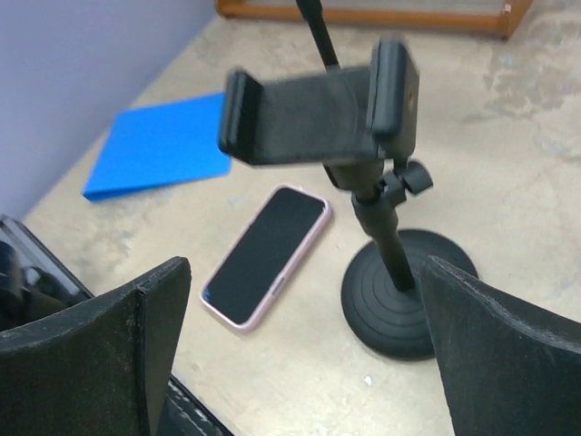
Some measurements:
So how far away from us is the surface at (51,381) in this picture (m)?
0.071m
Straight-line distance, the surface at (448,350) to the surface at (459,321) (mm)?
15mm
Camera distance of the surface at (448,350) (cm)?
11.9cm
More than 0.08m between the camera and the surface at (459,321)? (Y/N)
Y
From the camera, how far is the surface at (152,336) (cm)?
11.4cm
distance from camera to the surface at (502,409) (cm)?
8.5cm
